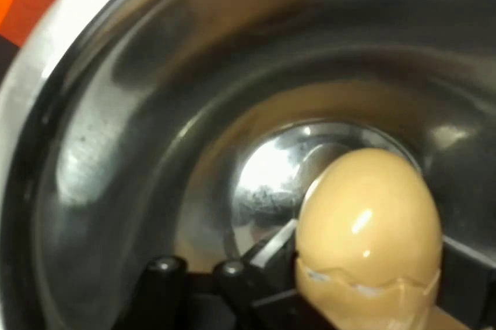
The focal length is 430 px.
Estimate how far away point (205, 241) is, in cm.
17.9
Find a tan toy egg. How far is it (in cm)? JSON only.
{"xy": [368, 212], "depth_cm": 13.1}
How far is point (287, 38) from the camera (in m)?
0.152
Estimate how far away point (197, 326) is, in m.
0.113
